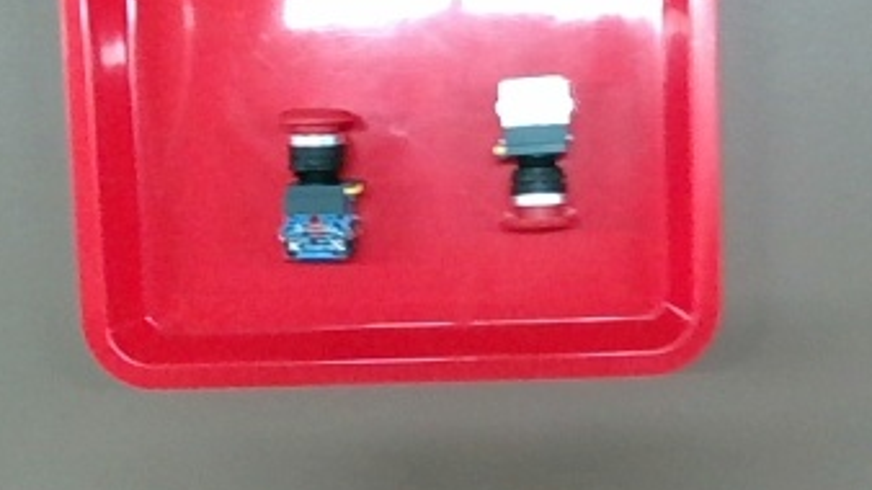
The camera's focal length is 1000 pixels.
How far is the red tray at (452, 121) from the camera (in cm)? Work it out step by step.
True size ≈ 33.0 cm
Endpoints: (72, 133), (714, 114)
Size in the image = √((714 − 72)² + (133 − 114)²) = 642 px
Depth = focal length × true size / size in the image = 1000 × 33.0 / 642 = 51.4 cm
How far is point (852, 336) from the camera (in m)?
0.55
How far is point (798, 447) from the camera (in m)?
0.55
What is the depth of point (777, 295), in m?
0.55
